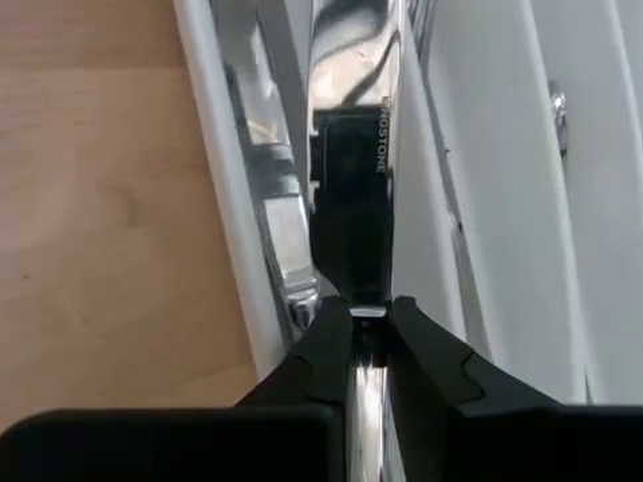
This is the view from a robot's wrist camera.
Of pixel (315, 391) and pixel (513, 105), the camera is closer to pixel (315, 391).
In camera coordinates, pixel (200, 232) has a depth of 125 mm.
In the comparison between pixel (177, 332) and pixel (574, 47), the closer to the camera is pixel (177, 332).
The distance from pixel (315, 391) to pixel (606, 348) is 191 mm.
